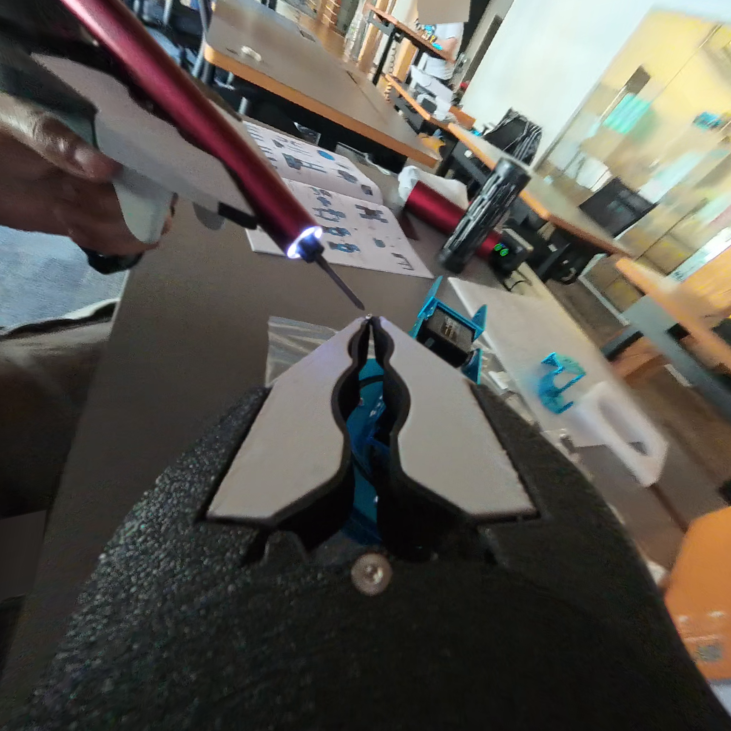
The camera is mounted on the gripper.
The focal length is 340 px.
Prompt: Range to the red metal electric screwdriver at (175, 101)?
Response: roughly 14.2cm

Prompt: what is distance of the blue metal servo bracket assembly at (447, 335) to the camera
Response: roughly 26.6cm

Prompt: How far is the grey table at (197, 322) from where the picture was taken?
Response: roughly 29.4cm

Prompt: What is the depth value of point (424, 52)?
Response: roughly 339.6cm

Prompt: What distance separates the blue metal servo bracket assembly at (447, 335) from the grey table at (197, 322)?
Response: roughly 20.9cm

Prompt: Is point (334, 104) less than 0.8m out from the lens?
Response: nope

